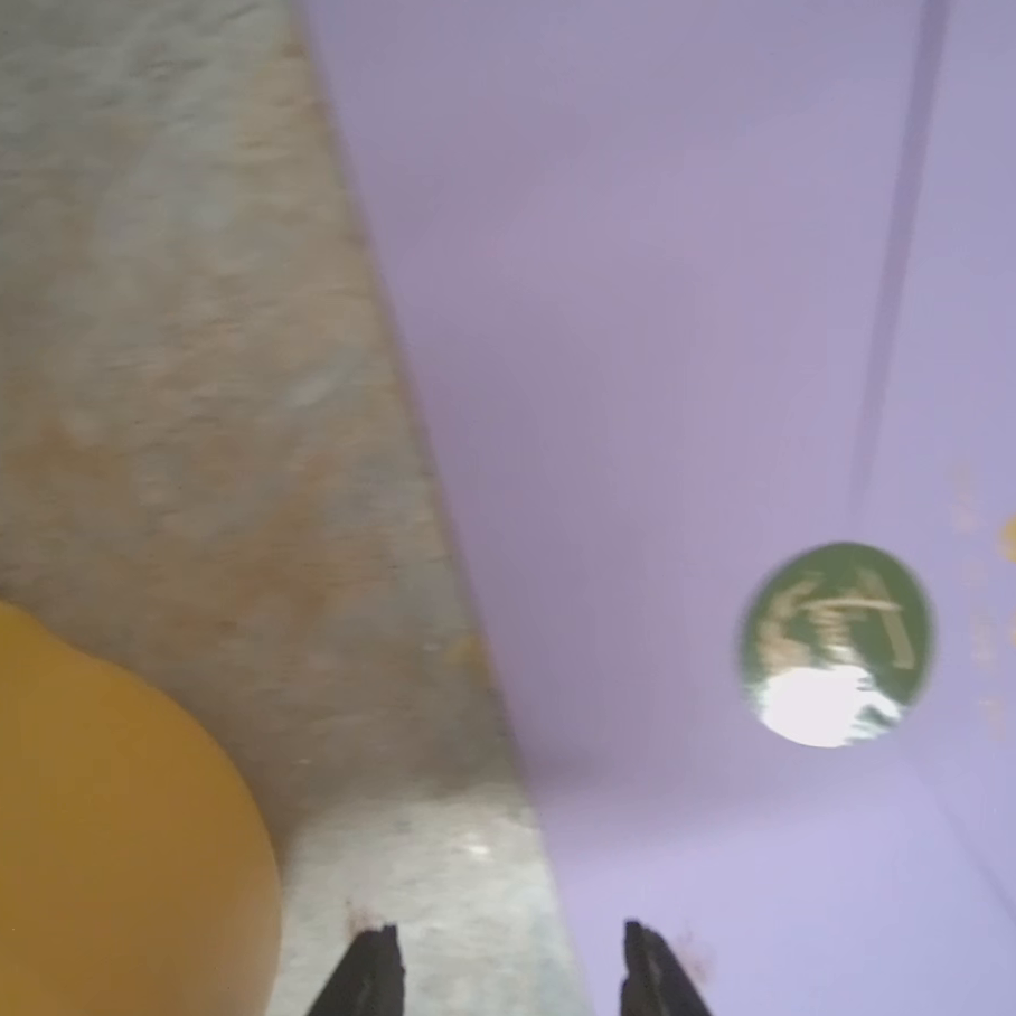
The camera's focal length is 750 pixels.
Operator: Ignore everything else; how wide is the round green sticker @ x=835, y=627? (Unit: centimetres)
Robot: Roughly 2.9 cm.
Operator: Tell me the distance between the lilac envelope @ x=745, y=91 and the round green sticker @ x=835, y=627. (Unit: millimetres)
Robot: Roughly 73 mm.
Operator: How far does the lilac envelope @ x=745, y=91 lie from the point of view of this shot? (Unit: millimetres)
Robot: Roughly 100 mm.
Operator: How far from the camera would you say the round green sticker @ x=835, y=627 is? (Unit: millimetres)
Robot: Roughly 115 mm.
